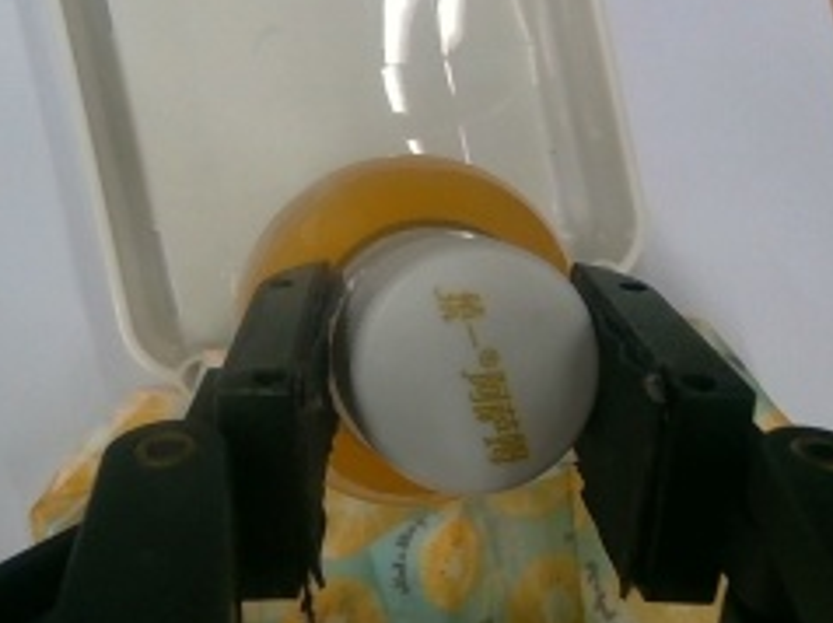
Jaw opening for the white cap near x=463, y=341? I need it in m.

0.032 m.

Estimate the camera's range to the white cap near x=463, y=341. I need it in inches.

3.5 in.

